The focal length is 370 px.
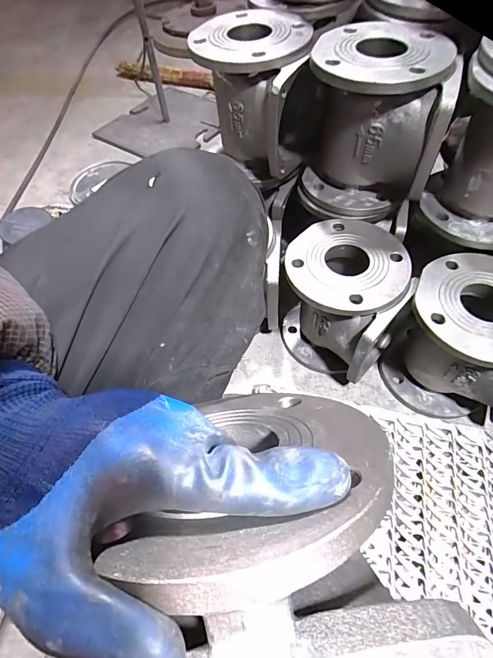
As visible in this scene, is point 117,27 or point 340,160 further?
point 117,27

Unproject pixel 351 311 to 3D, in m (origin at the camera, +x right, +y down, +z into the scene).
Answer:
(0.143, -0.023, 0.508)

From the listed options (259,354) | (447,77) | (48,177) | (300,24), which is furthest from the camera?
(48,177)

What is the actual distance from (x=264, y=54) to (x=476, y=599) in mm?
640

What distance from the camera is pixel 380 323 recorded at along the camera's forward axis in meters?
0.500

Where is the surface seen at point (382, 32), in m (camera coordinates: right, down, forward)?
(0.168, -0.366, 0.459)

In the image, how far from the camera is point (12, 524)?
5.28 inches

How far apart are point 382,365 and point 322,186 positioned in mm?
319

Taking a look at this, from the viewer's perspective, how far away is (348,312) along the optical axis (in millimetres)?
508

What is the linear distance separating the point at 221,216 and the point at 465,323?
0.377 meters

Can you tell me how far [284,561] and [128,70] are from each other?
4.942 feet

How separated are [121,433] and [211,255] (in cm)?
14.0

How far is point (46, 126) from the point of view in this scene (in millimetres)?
1081

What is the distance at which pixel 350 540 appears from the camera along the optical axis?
14.1 centimetres

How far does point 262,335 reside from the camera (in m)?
0.717

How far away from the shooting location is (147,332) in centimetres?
26.1

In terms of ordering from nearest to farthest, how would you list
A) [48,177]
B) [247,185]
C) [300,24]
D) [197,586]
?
[197,586], [247,185], [300,24], [48,177]

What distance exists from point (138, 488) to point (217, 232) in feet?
0.544

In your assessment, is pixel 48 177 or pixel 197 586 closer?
pixel 197 586

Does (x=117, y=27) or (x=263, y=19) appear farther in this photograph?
(x=117, y=27)

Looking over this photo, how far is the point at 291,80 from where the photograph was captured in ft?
1.646

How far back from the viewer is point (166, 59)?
1344mm

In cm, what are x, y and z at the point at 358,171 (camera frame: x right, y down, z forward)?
(17.1, -24.1, 57.0)
